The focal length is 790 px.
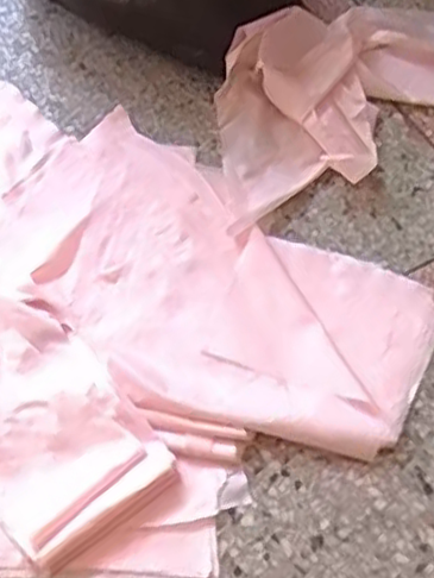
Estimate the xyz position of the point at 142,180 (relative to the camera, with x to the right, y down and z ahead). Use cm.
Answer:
(-8.9, -12.9, 92.2)

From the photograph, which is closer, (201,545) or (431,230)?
(201,545)

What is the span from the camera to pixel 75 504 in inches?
29.29

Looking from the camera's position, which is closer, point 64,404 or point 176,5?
point 64,404

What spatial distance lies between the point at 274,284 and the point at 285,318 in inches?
1.66

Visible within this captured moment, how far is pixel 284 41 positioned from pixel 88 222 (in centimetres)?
33.0

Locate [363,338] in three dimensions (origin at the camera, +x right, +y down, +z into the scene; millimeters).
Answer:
(150, 49, 837)

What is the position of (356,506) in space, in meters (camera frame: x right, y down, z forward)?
(0.127, 0.198, 0.768)

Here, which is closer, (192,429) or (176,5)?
(192,429)

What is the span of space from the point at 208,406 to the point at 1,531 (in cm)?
22.5

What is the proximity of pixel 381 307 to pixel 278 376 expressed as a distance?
0.14m

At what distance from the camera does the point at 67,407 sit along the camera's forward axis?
0.78 metres

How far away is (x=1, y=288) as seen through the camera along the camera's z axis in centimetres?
84.6

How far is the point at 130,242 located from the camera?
875 mm

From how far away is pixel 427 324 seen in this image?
2.790ft

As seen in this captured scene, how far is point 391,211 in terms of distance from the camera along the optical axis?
91.4 cm

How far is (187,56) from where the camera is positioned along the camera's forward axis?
0.99m

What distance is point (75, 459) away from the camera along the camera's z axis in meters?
0.77

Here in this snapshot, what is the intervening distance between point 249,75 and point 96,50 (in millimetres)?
220

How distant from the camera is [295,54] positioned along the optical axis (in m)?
0.96

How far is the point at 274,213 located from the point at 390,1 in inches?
15.39
